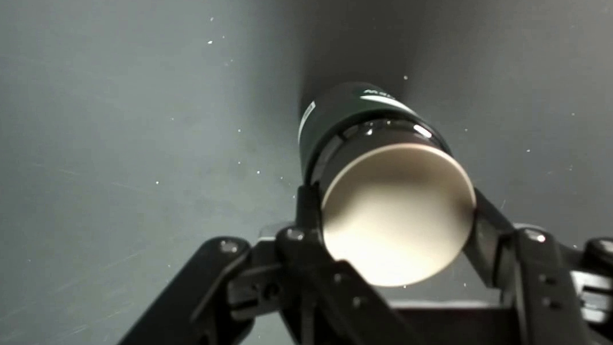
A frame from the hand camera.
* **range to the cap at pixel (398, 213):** 14.6 centimetres
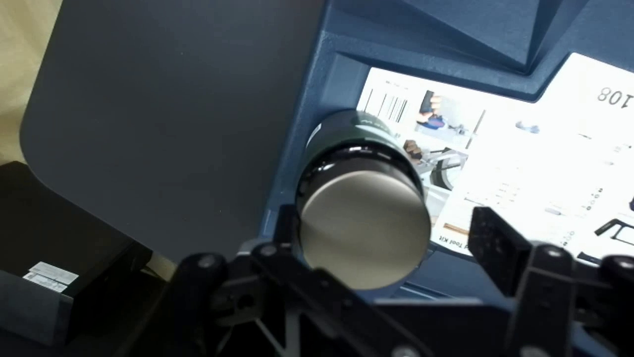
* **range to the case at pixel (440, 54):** 23.2 centimetres
